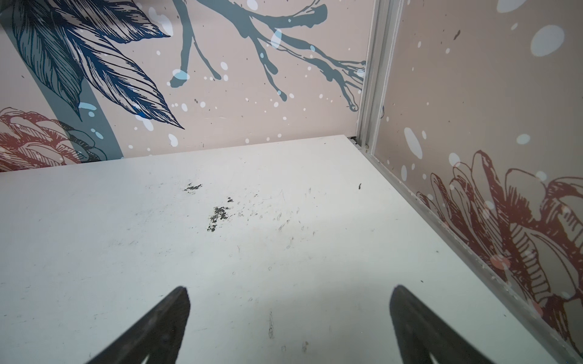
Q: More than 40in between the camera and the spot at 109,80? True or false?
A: False
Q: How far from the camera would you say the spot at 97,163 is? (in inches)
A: Roughly 17in
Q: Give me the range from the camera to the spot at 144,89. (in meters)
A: Roughly 0.41m
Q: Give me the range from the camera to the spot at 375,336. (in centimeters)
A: Roughly 17cm
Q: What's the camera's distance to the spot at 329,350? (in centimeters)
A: Roughly 17cm
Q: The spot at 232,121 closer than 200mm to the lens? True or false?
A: False
